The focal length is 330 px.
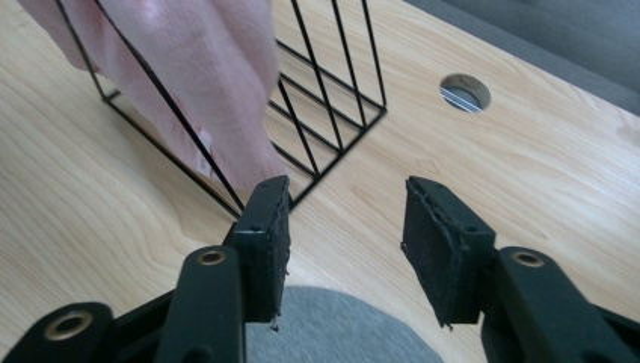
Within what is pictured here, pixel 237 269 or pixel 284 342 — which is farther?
pixel 284 342

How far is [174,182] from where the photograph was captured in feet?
0.819

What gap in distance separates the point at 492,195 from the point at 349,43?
203 mm

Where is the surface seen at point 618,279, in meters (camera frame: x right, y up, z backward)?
(0.216, -0.071, -0.236)

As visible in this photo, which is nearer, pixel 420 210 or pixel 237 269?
pixel 237 269

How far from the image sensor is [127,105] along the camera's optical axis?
11.07 inches

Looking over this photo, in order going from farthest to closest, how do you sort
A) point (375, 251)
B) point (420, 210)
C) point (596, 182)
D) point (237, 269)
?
1. point (596, 182)
2. point (375, 251)
3. point (420, 210)
4. point (237, 269)

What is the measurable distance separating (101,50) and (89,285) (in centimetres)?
14.6

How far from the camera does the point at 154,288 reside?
0.697ft

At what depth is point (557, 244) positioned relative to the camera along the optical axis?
24.5 cm

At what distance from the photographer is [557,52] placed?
1.260m

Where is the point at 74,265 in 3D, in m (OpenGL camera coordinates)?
(-0.162, -0.056, -0.216)

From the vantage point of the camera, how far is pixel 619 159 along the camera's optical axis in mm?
288

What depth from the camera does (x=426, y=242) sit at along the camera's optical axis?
0.271 ft

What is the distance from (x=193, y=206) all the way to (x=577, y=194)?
0.306 m

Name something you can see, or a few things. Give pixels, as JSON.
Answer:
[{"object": "rack", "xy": [332, 97]}]

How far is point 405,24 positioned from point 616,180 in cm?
24.7

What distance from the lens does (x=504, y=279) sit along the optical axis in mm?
62
